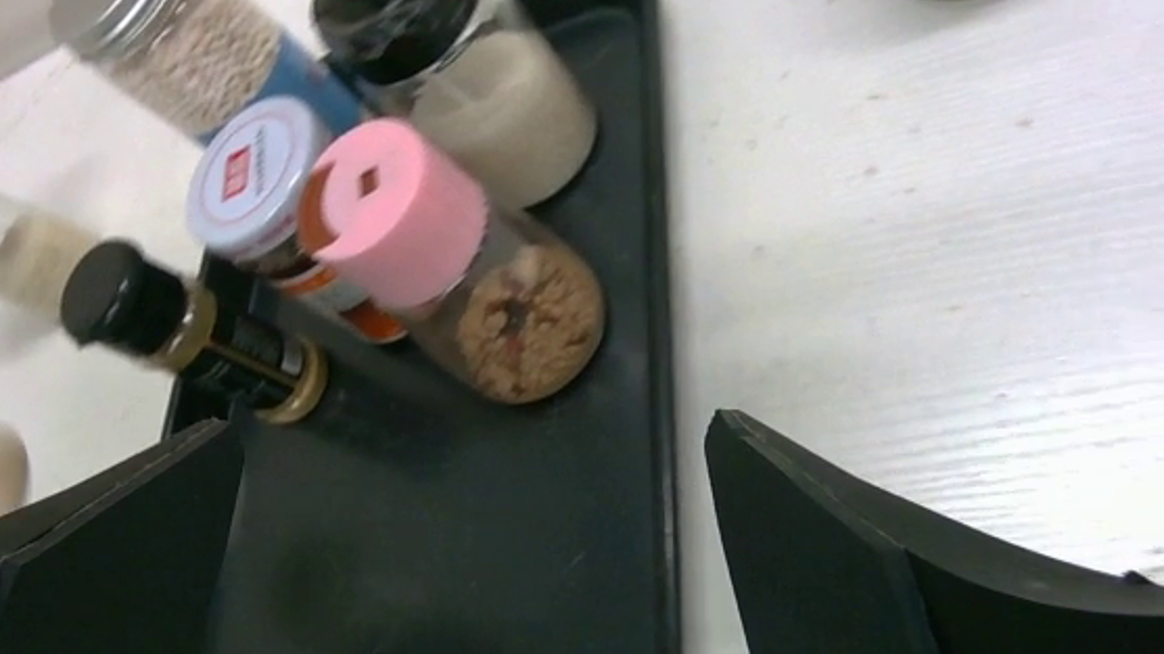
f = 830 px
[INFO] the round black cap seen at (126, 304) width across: 4.2cm
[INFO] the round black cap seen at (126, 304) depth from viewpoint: 28.4cm
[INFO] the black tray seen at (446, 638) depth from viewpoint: 28.5cm
